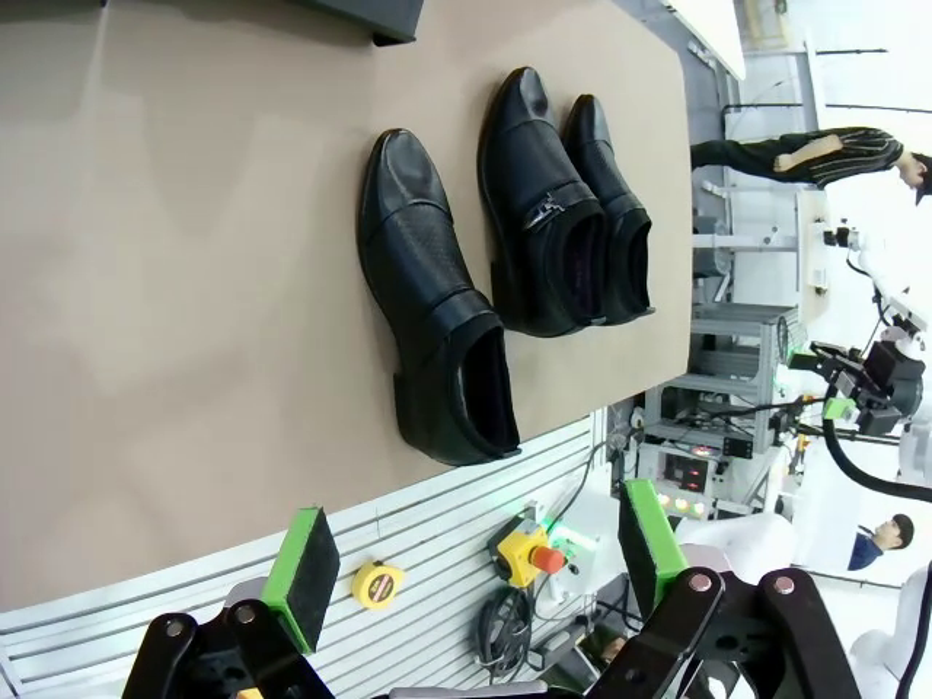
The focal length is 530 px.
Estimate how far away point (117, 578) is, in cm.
28.4
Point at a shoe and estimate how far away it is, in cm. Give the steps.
Location: (455, 414)
Edge pixels: (393, 130), (471, 463)
Span in the image = sqrt((471 - 393)**2 + (463 - 130)**2) = 342 px
Actual span ~ 26.7 cm
Depth = focal length * actual span / span in the image = 530 * 26.7 / 342 = 41.4 cm
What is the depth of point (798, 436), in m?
2.327
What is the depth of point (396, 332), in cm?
40.8
